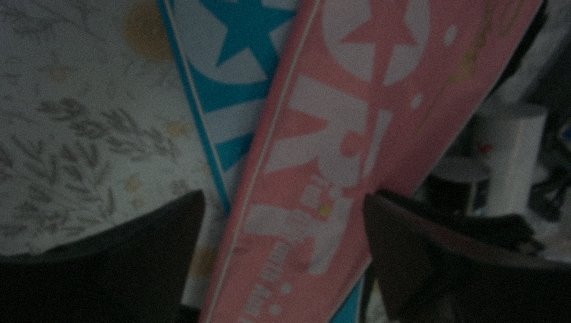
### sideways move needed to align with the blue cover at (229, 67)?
left: 43 mm

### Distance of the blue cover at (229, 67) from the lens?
226 mm

